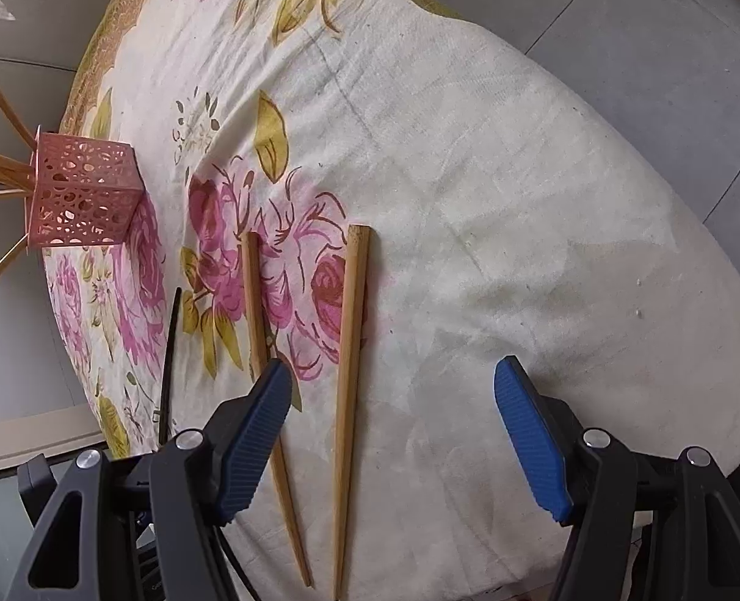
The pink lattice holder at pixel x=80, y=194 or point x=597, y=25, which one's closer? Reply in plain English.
The pink lattice holder at pixel x=80, y=194 is closest.
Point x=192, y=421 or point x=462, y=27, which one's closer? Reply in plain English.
Point x=462, y=27 is closest.
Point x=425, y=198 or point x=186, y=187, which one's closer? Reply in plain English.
Point x=425, y=198 is closest.
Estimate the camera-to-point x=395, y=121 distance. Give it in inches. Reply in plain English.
5.4 in or so.
